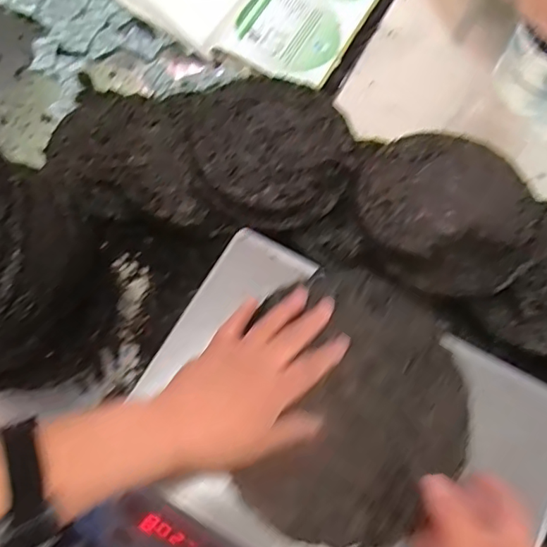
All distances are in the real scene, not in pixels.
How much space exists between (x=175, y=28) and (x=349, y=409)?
2.159 feet

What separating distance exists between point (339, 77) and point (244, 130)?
0.722 feet

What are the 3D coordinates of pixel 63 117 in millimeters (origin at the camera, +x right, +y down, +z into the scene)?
(-291, -217, 737)

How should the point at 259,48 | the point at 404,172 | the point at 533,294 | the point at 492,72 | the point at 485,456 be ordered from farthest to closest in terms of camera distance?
the point at 492,72, the point at 259,48, the point at 404,172, the point at 533,294, the point at 485,456

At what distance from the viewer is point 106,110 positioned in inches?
29.00

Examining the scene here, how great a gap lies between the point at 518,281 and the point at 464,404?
0.777 ft

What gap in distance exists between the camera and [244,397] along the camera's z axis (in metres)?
0.38

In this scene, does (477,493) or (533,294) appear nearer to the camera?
(477,493)

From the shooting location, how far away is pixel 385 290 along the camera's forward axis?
452 millimetres

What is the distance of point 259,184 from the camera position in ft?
2.03

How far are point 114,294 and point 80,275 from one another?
0.08 metres

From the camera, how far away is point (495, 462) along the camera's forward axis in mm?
414

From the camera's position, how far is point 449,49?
2.798ft

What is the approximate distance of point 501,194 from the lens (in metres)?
0.62

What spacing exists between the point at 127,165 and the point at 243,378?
0.37 metres

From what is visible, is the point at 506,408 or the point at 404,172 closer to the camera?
the point at 506,408

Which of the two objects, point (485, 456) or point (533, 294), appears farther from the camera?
point (533, 294)

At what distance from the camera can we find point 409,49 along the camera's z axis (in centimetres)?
82.6

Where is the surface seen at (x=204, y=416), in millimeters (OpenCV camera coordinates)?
(-46, 97, 359)

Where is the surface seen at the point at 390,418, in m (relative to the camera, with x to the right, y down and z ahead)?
(0.089, 0.111, 0.408)

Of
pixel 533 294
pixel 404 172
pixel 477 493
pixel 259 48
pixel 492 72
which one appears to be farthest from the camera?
pixel 492 72

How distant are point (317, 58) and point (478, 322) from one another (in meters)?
0.45

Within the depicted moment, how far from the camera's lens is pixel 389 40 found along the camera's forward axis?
0.83 m
